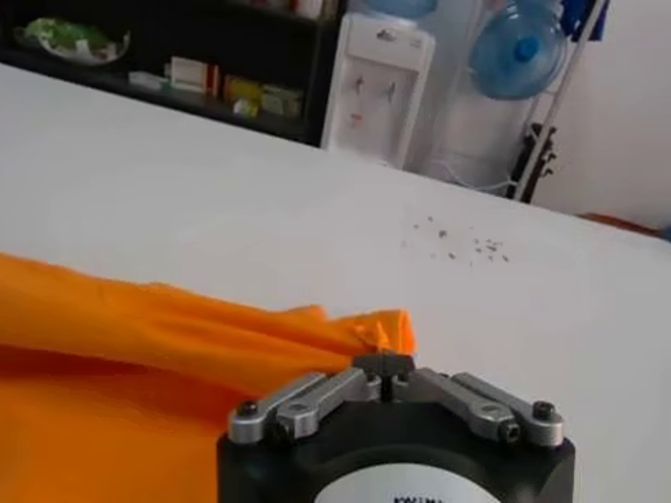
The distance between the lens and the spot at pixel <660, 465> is 279 mm.
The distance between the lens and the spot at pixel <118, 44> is 1842 mm.
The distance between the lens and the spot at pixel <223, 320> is 290 mm.
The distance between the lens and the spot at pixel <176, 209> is 428 mm.
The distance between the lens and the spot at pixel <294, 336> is 294 mm.
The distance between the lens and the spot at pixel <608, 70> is 1585 mm.
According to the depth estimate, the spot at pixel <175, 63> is 1757 mm from the camera.
